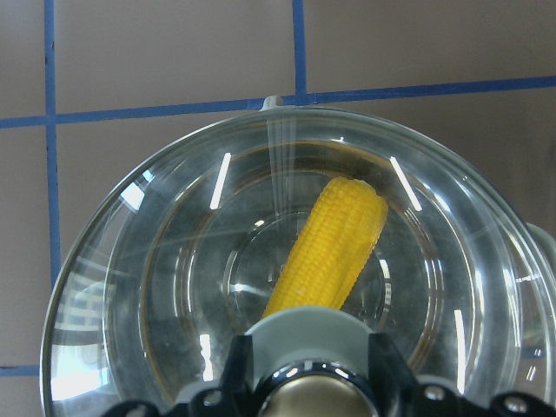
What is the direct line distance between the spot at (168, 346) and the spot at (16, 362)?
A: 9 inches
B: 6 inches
A: 9 inches
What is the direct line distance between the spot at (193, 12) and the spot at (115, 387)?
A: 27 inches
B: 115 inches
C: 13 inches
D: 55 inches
C: 13 inches
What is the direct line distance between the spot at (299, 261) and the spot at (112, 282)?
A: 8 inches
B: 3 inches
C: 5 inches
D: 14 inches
C: 5 inches
